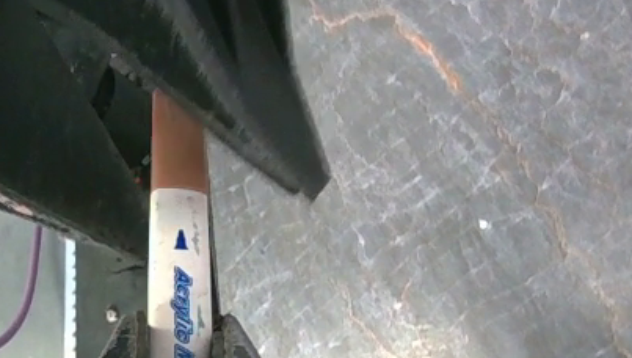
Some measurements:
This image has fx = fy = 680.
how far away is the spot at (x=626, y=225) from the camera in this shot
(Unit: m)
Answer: The camera sees the spot at (x=626, y=225) at a depth of 0.329 m.
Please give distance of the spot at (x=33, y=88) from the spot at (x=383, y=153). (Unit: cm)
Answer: The direct distance between the spot at (x=33, y=88) and the spot at (x=383, y=153) works out to 27.0 cm.
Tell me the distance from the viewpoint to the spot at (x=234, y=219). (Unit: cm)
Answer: The estimated depth of the spot at (x=234, y=219) from the camera is 43.2 cm.
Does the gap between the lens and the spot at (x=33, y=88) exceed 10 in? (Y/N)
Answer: N
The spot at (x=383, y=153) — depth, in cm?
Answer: Seen from the camera, the spot at (x=383, y=153) lies at a depth of 40.2 cm.
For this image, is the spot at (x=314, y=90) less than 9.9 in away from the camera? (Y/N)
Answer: N
